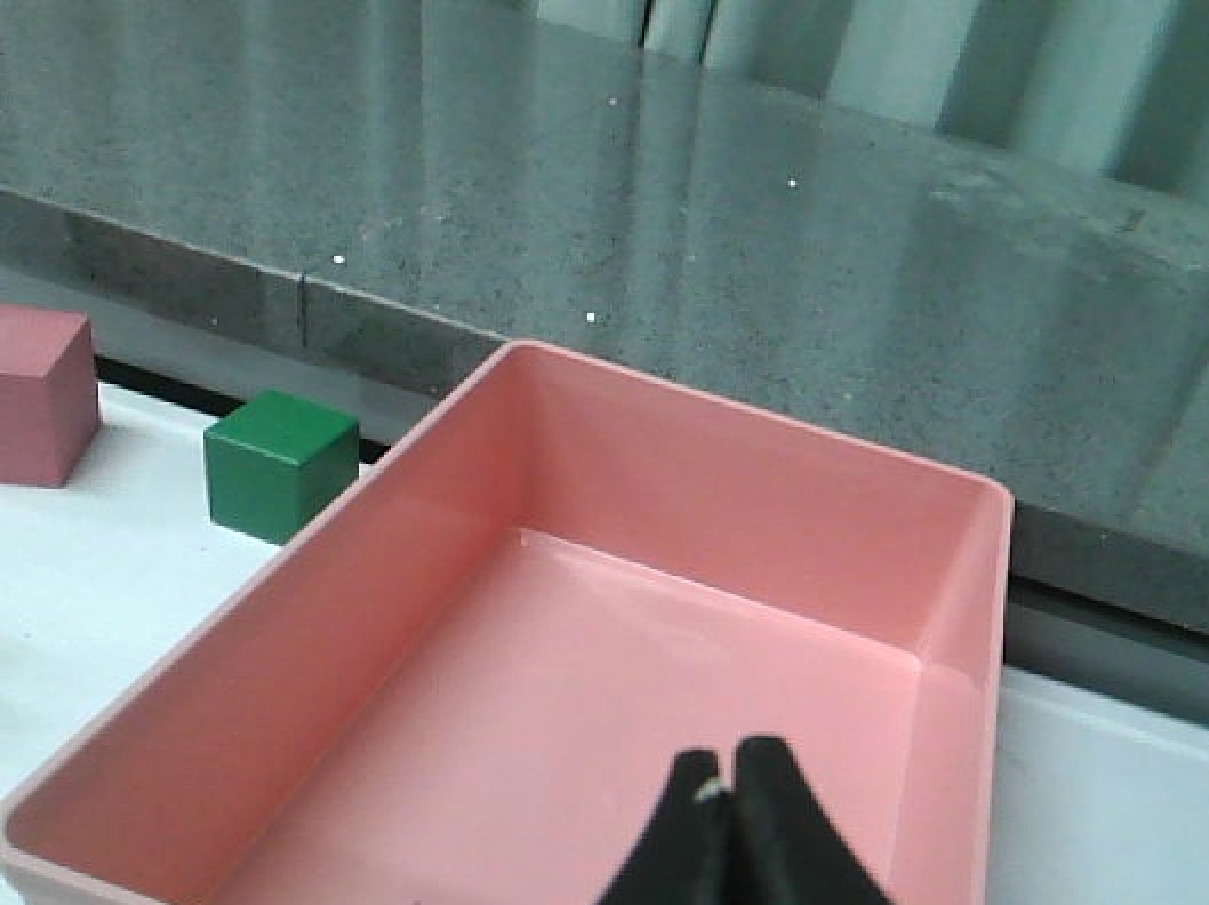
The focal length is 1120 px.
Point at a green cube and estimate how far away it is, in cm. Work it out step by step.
Position in the image: (282, 455)
Opposite edges: (254, 534), (299, 399)
Span in pixels = sqrt((299 - 254)^2 + (534 - 399)^2) = 142 px
Actual span ≈ 6.6 cm
Depth = focal length * actual span / span in pixels = 1120 * 6.6 / 142 = 52.1 cm
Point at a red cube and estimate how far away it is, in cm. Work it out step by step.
Position in the image: (49, 366)
Opposite edges: (50, 311), (50, 485)
Span in pixels = 485 - 311 = 174 px
Actual span ≈ 8.1 cm
Depth = focal length * actual span / span in pixels = 1120 * 8.1 / 174 = 52.1 cm
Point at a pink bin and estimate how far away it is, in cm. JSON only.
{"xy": [332, 833], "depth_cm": 39.4}
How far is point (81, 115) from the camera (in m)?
0.63
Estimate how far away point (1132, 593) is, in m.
0.52
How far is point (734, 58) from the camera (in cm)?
106.7
